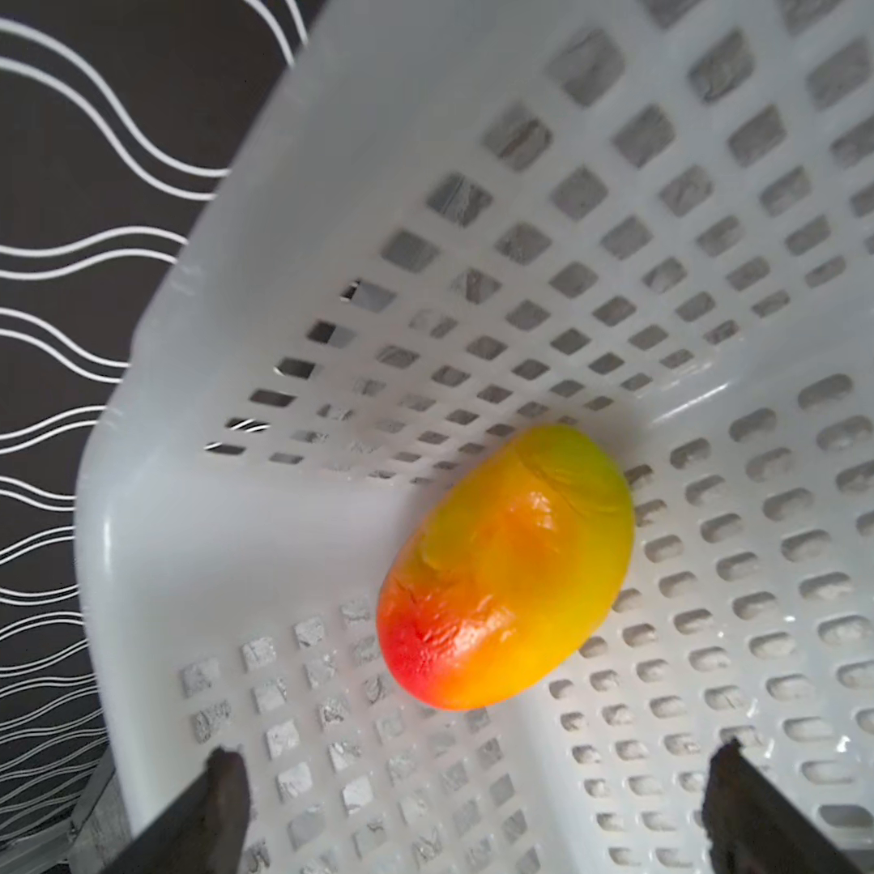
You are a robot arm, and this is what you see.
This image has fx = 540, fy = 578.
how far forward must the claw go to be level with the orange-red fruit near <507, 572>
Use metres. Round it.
~0.04 meters
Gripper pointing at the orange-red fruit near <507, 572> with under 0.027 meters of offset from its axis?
yes
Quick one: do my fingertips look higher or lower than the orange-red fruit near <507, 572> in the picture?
lower
